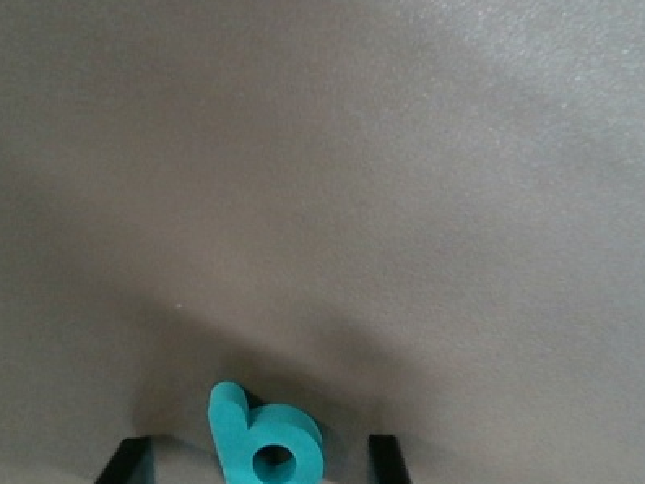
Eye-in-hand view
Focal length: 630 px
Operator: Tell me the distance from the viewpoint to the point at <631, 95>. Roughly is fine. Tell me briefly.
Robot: 13 cm.
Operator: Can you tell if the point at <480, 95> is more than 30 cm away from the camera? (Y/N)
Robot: N
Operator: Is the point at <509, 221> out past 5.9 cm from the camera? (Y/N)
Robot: Y
